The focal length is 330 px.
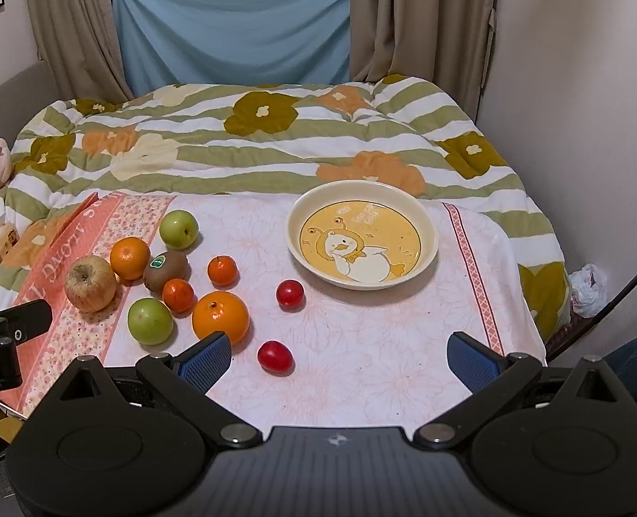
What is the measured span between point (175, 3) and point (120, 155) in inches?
34.60

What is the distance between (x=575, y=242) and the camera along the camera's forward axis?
84.3 centimetres

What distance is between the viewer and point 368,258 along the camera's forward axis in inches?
17.27

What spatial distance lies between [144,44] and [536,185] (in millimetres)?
1893

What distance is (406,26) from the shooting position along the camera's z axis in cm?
107.6

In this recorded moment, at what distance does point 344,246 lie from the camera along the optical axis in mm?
453

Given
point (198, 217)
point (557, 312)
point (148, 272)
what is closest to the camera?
point (148, 272)

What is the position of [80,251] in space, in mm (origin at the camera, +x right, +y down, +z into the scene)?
(-389, -10, 454)

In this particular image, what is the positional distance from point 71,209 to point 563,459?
1.15m

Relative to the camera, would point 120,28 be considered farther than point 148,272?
Yes

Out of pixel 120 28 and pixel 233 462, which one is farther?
pixel 120 28

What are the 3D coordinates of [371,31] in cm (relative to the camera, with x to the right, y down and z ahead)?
(20.3, -92.7, 114.4)

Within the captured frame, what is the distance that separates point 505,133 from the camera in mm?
1212

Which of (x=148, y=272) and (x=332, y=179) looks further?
(x=332, y=179)

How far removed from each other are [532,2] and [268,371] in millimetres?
1425

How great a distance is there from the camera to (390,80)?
3.997ft

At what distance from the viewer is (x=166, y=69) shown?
1413mm

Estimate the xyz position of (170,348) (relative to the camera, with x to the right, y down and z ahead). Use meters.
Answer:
(-0.171, 0.103, 0.354)

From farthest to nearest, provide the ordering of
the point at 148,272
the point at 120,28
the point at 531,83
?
the point at 120,28 → the point at 531,83 → the point at 148,272

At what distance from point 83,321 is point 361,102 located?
118.9 cm

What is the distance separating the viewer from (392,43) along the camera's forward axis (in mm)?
1135

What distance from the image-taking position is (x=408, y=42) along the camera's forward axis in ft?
3.70

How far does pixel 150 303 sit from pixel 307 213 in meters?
0.25
